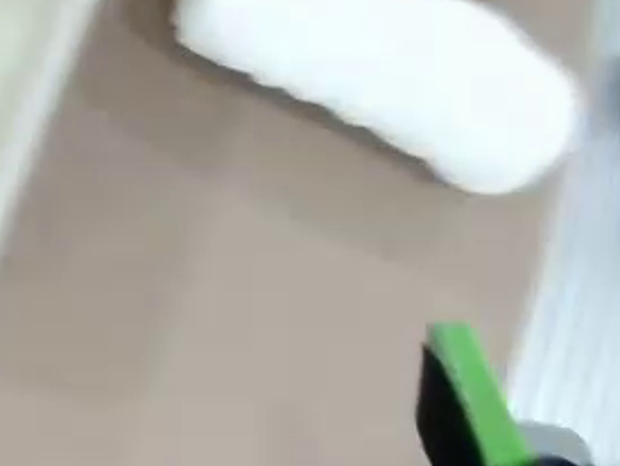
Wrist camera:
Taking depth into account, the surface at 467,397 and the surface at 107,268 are 28.9 cm apart.
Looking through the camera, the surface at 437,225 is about 46.7 cm away.
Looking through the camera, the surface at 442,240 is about 46.8 cm away.
